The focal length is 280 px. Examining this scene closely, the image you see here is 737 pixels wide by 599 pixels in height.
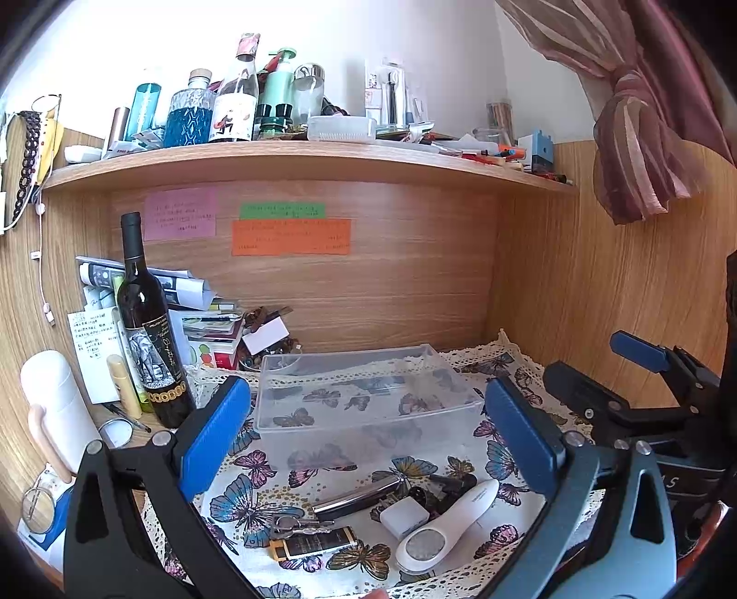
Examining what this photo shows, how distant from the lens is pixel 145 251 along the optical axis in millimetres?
386

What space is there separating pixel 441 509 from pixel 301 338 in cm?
38.2

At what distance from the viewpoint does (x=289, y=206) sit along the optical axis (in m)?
0.442

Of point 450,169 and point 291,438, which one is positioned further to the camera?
point 450,169

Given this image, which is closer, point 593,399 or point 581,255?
point 593,399

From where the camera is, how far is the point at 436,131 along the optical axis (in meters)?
0.477

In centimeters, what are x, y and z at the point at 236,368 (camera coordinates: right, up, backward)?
(-20.7, -11.1, -39.9)

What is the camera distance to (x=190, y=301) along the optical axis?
0.336m

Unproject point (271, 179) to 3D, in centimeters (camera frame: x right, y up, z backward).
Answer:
(-16.0, 19.4, -41.8)

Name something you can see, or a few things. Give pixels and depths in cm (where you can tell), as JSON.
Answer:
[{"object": "clear plastic bin", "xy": [363, 392]}, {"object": "cluttered shelf", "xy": [300, 156], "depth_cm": 24.2}, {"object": "butterfly cloth", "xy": [258, 497], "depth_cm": 22.2}, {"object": "black-gold lighter", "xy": [313, 545]}, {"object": "metal cylinder", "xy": [357, 497], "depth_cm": 23.2}, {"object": "white flask", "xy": [50, 406]}]

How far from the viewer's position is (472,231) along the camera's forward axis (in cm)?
54.2

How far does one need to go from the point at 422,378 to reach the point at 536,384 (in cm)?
21.7

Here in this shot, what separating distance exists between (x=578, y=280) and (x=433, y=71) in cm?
49.1

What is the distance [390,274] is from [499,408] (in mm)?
441

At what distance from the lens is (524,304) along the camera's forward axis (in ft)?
1.586

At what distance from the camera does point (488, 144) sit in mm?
306

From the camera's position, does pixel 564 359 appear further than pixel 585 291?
Yes

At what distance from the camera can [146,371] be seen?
0.862ft
